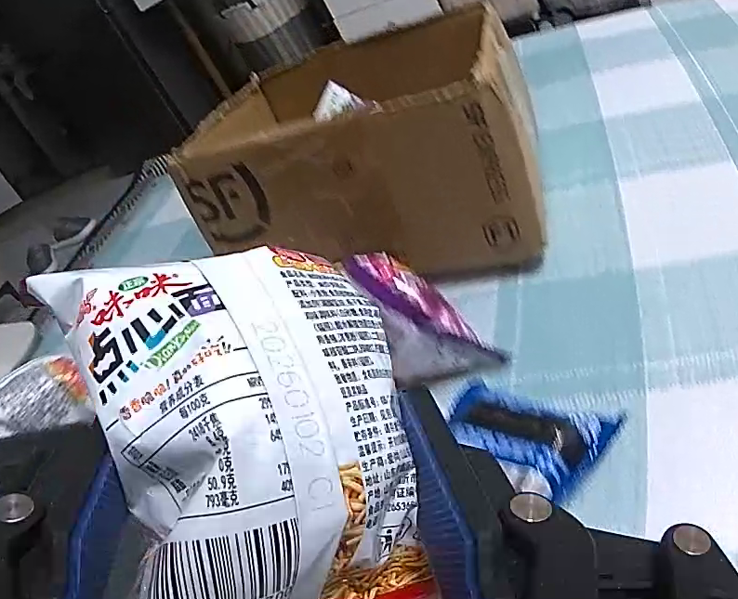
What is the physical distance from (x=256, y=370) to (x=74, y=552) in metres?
0.040

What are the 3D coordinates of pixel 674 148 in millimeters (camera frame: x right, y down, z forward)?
(195, -89, 313)

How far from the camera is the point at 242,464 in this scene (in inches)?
3.18

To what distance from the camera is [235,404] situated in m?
0.084

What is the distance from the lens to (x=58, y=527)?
0.224 feet

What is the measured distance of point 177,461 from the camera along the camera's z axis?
7.9 centimetres

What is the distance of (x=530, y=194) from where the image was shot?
26.5 centimetres

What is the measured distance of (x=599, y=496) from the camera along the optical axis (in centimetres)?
19.7

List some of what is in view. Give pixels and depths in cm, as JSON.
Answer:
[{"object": "blue packet", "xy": [521, 436], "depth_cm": 20.3}]

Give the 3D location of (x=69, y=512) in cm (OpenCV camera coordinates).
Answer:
(-4.3, 3.2, 7.1)

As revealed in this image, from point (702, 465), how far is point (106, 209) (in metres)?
2.311

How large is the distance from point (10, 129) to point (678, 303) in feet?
9.960

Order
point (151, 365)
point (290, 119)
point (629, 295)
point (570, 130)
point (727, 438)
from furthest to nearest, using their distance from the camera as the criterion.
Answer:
point (290, 119) → point (570, 130) → point (629, 295) → point (727, 438) → point (151, 365)

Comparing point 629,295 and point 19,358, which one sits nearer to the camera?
point 629,295

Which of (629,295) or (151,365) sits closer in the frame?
(151,365)

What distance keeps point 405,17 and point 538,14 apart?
0.430 m

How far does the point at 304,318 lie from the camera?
3.99 inches

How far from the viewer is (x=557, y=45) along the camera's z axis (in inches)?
18.82
